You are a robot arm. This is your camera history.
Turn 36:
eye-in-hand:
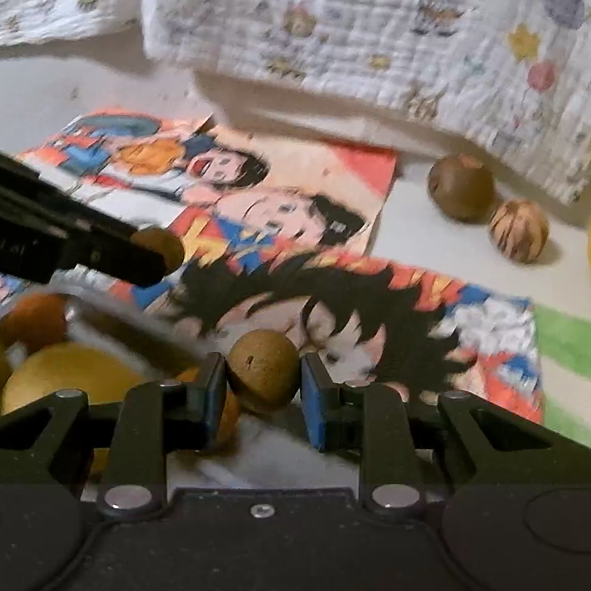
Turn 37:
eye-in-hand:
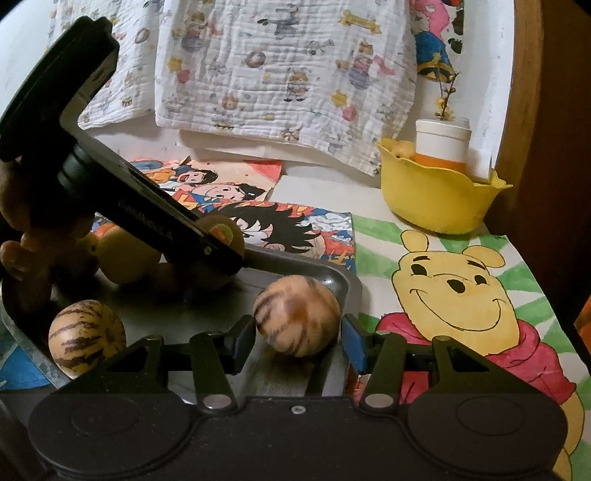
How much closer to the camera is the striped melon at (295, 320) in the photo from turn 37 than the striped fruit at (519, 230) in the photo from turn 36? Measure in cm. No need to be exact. 18 centimetres
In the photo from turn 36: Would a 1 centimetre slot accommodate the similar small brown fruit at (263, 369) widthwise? Nope
